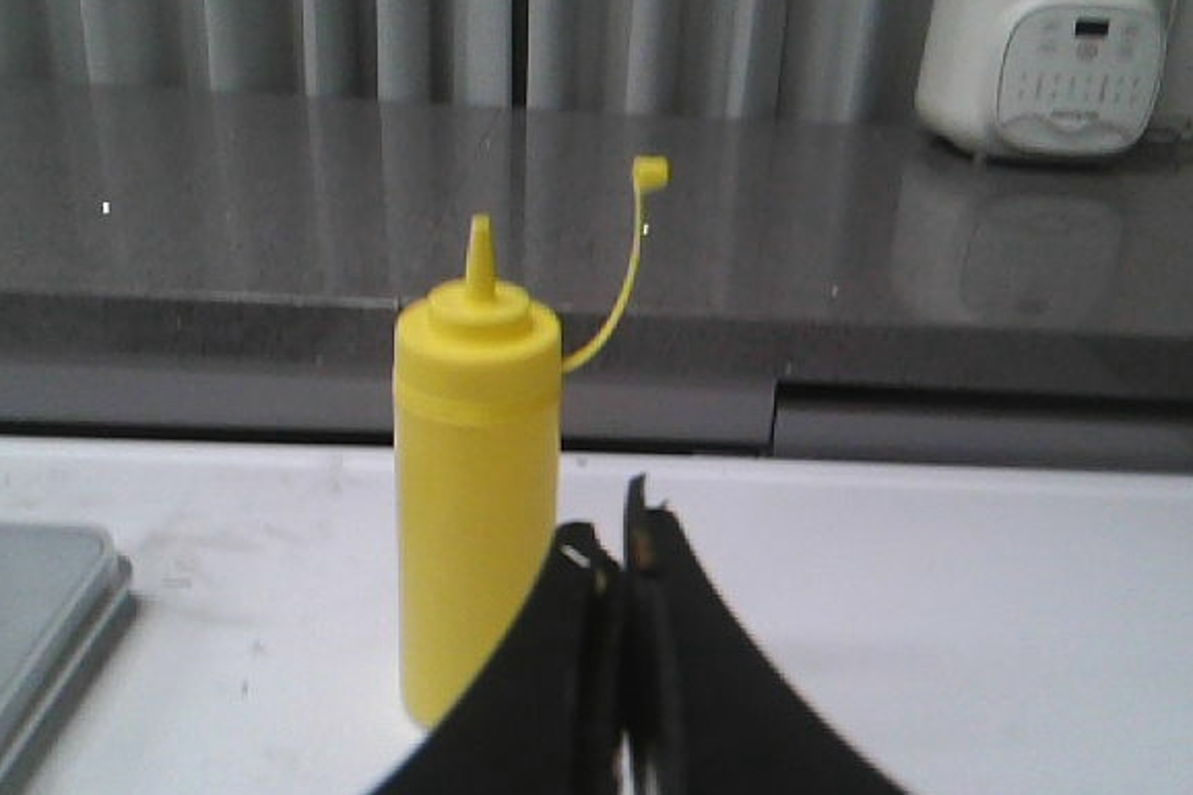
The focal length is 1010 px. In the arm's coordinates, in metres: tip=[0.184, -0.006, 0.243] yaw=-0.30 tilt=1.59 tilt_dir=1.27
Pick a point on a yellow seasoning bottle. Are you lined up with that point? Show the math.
Yellow seasoning bottle: pixel (475, 380)
Spot straight below the gripper: below the picture
Gap right in the picture ≈ -0.049 m
Gap up in the picture ≈ 0.227 m
Picture right, in the arm's axes = (cos(yaw), sin(yaw)) = (cos(-0.30), sin(-0.30)) = (0.955, -0.296)
Picture up, in the arm's axes = (-sin(yaw), cos(yaw)) = (0.296, 0.955)
Move = gap right × picture right + gap up × picture up = -0.049 × (0.955, -0.296) + 0.227 × (0.296, 0.955) = (0.020, 0.231) m
Target = tip + move = (0.184, -0.006) + (0.020, 0.231) = (0.204, 0.225) m
Length of the move = √(0.020² + 0.231²) = 0.232 m
Lined up (within 0.02 m)? 0.232 ≥ 0.02, so no
